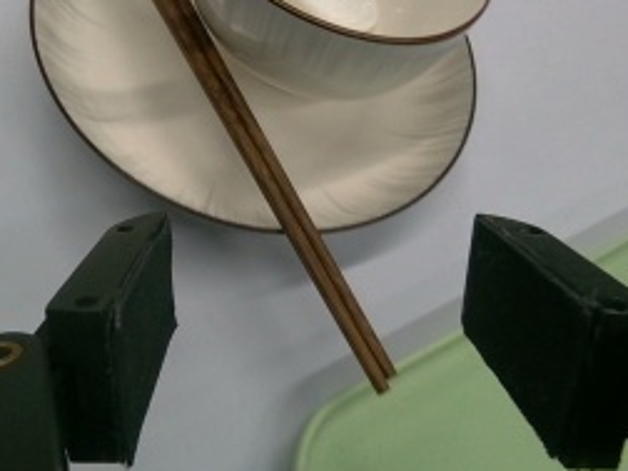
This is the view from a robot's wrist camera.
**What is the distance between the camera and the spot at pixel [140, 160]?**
~0.201 meters.

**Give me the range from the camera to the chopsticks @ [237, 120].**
~0.191 meters.

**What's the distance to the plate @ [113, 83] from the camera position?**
~0.215 meters.

